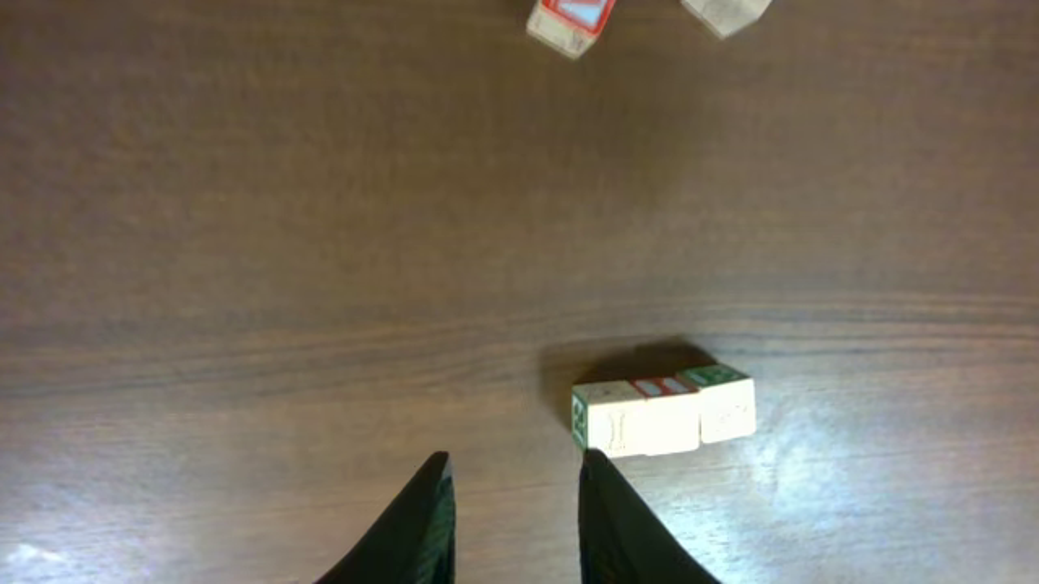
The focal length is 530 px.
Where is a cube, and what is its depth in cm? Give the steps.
Location: (723, 386)
Endpoints: (712, 366), (728, 438)
Span in the image = sqrt((728 - 712)^2 + (438 - 366)^2) = 74 px
Physical span: about 3.9 cm
Depth = focal length * physical span / span in the image = 530 * 3.9 / 74 = 27.9 cm
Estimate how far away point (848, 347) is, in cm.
31.8
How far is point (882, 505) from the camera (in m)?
0.340
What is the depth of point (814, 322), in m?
0.311
